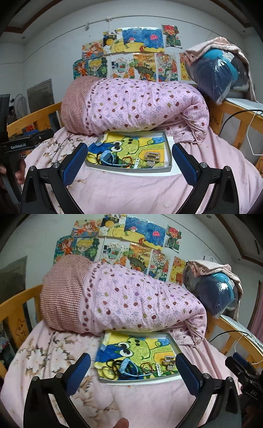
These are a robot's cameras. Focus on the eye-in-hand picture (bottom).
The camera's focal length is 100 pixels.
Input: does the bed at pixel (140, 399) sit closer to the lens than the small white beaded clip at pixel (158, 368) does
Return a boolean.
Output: true
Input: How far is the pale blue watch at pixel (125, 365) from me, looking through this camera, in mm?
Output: 307 mm
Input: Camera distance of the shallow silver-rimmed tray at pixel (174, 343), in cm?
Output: 46.8 cm
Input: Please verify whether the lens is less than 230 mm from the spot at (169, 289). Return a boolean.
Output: false
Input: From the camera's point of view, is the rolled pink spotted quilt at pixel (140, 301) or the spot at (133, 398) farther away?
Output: the rolled pink spotted quilt at pixel (140, 301)
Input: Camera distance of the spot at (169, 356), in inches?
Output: 15.1 in
